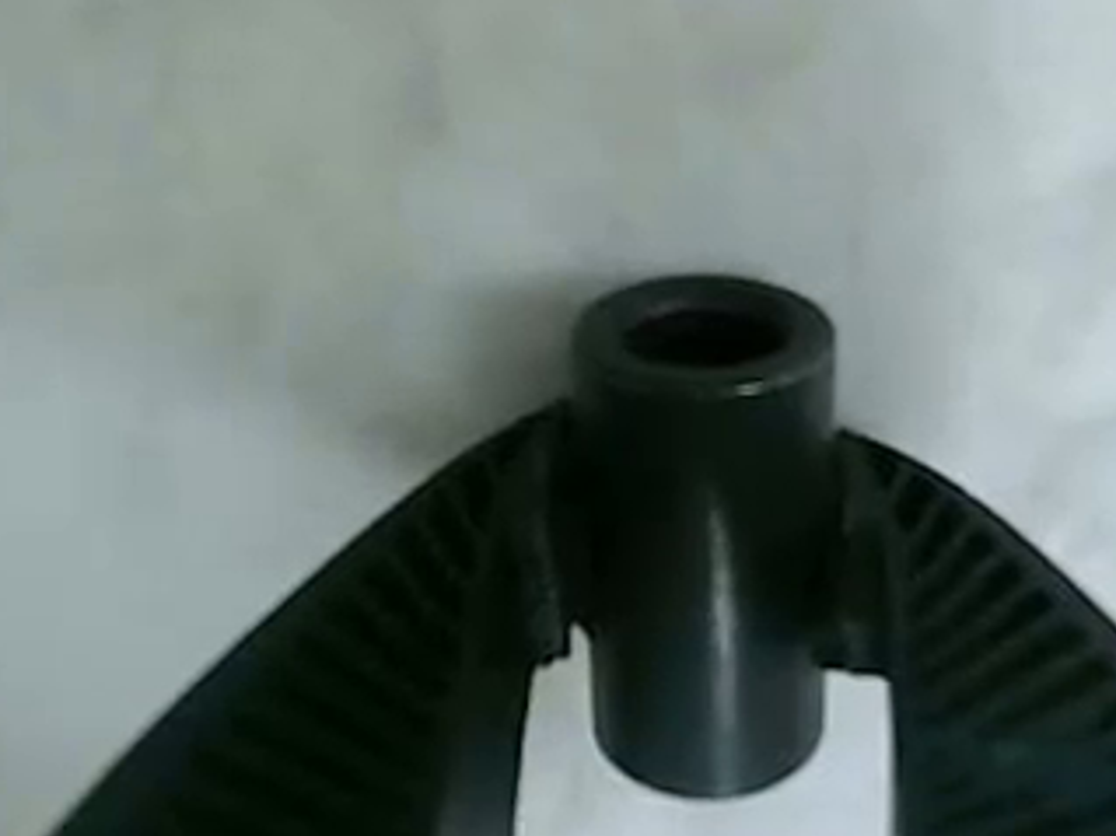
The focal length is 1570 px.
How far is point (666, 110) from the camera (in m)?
0.124
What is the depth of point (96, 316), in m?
0.131
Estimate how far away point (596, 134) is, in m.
0.125
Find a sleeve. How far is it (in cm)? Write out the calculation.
Position in the image: (704, 501)
Opposite edges: (694, 274), (694, 799)
Size in the image = 799 - 274 = 525 px
Physical size ≈ 4.4 cm
Depth = focal length · physical size / size in the image = 1570 · 4.4 / 525 = 13.2 cm
